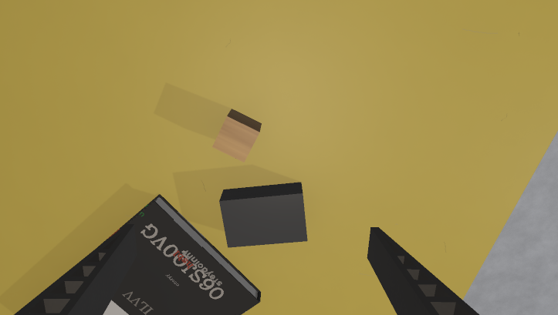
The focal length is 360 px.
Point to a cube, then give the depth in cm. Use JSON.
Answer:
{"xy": [237, 135], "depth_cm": 25.9}

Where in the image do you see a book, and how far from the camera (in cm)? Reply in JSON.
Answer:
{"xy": [174, 285], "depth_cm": 31.7}

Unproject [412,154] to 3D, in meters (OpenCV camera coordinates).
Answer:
(0.105, -0.002, 0.290)

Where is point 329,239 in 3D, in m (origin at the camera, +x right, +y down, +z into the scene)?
(0.044, 0.071, 0.317)

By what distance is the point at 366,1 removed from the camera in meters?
0.25

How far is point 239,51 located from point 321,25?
2.42 inches

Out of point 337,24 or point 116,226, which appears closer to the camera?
point 337,24

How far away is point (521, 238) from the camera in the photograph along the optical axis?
1.22 metres

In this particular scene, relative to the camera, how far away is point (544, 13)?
0.840 ft

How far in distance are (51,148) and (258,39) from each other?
0.632 ft

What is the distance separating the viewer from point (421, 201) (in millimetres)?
304

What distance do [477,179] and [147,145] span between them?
0.878ft

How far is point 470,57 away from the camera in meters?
0.27

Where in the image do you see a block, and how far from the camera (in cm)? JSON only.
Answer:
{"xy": [264, 215], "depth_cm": 28.5}

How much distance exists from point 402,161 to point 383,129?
3.1 centimetres

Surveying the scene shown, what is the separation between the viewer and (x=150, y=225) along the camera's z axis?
0.30m

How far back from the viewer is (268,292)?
13.24 inches

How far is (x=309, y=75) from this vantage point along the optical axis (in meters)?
0.27

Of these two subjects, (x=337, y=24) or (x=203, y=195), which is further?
(x=203, y=195)
